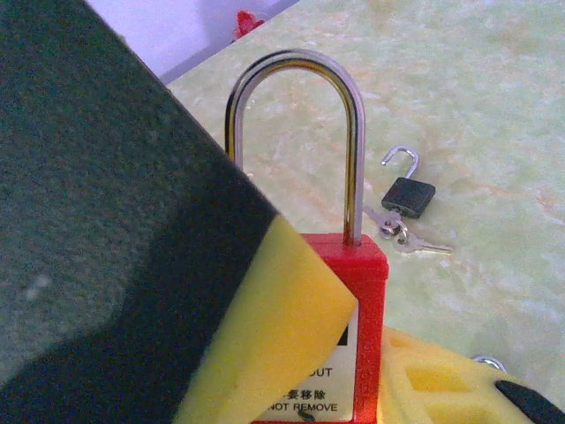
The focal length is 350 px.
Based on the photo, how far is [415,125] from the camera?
0.322 metres

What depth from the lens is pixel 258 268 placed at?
0.038 m

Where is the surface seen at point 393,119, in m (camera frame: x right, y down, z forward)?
(0.106, -0.091, 0.336)

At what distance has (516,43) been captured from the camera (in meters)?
0.341

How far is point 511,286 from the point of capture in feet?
0.707

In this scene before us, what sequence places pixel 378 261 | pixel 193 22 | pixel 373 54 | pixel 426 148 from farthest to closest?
pixel 193 22 > pixel 373 54 > pixel 426 148 > pixel 378 261

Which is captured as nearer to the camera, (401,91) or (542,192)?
(542,192)

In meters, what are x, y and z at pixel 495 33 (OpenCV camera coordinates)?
(0.223, -0.190, 0.360)

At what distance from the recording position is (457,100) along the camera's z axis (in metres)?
0.323

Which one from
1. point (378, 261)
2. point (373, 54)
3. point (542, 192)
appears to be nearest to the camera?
point (378, 261)

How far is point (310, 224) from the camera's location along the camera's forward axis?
29.6 cm

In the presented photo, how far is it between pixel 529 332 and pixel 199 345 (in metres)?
0.229

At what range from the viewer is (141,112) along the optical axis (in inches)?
1.22

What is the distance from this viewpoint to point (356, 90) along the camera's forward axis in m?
0.071

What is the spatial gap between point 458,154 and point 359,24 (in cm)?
27.4

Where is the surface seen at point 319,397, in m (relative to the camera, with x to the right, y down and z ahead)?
(0.007, 0.039, 0.072)

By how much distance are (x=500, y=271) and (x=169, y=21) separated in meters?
0.611

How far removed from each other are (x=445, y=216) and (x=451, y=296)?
63 mm

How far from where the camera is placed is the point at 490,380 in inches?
2.51

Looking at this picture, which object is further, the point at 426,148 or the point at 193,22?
the point at 193,22

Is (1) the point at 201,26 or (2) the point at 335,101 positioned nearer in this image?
(2) the point at 335,101

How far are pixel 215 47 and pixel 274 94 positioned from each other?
0.953 feet

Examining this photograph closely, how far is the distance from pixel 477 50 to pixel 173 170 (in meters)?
0.419
